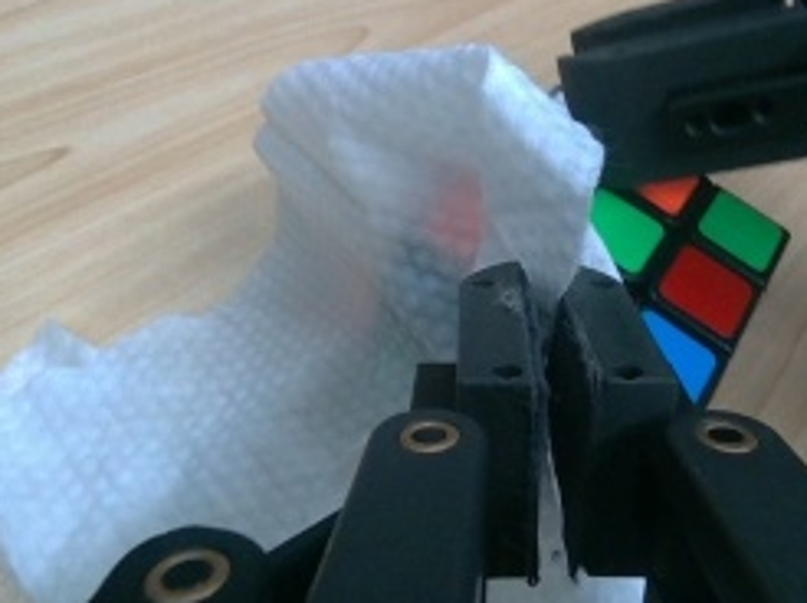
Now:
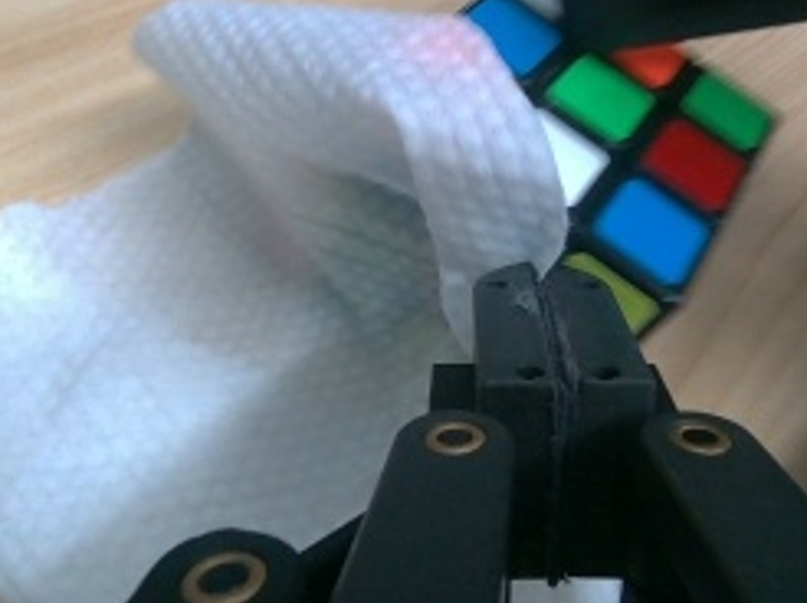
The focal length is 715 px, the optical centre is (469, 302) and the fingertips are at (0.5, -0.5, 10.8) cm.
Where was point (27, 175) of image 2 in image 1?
[121, 296]
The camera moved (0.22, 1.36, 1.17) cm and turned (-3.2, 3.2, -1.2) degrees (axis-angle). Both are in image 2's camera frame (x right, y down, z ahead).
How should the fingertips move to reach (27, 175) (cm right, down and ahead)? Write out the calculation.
Match in image 1: (121, 296)
Lens distortion: small
Without the rotation = (121, 296) rotated by (3.2, -3.2, 1.2) degrees = (70, 247)
Disparity in y = 247 - 175 = 72 px
Pixels from centre = 247 - 302 = -55 px
Depth = (focal length · move down - pixels from centre · move ahead) / disparity = (715 · 1.36 - (-55) · 1.17) / 72 = (972.4 - (-64.35)) / 72 = 1036.75 / 72 = 14.4 cm
Right of the camera = (x - centre x) · depth / focal length = (27 - 469) · 14.4 / 715 = -8.9 cm
Down from the camera = (y - centre y) · depth / focal length = (175 - 302) · 14.4 / 715 = -2.6 cm
Offset = (right, down, depth) - fingertips = (-8.9, -2.6, 14.4) - (0.5, -0.5, 10.8) = (-9.4, -2.1, 3.6) cm
Between the fingers? no
